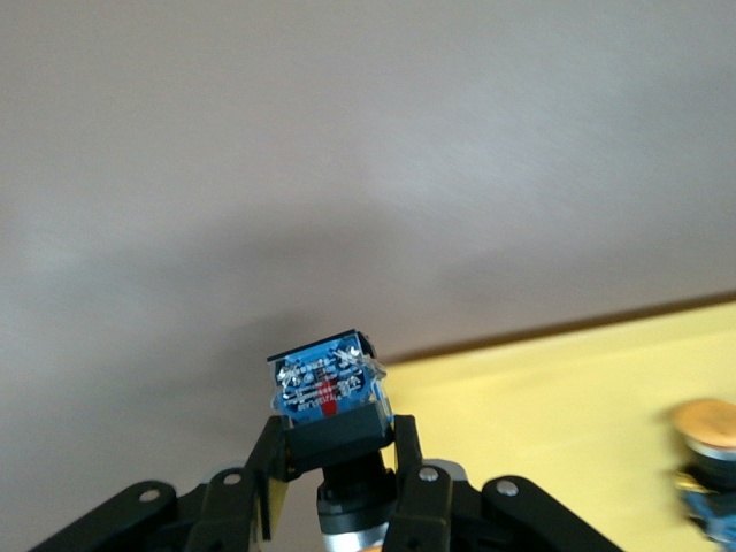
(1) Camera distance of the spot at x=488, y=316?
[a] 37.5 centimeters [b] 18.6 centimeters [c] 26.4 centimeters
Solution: c
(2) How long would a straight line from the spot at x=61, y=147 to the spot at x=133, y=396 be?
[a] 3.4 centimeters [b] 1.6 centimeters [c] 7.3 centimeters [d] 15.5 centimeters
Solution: d
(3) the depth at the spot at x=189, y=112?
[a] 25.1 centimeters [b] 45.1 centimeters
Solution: a
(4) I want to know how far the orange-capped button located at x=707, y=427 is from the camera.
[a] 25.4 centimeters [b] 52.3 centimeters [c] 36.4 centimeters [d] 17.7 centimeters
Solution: a
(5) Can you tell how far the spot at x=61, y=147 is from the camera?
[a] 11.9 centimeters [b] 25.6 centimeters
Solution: b
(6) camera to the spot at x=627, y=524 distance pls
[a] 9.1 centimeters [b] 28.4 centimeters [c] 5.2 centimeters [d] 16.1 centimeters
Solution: b
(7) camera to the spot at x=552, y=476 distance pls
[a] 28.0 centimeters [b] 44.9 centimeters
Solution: a
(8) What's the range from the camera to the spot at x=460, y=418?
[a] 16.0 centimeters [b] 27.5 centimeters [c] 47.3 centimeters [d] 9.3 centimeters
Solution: b
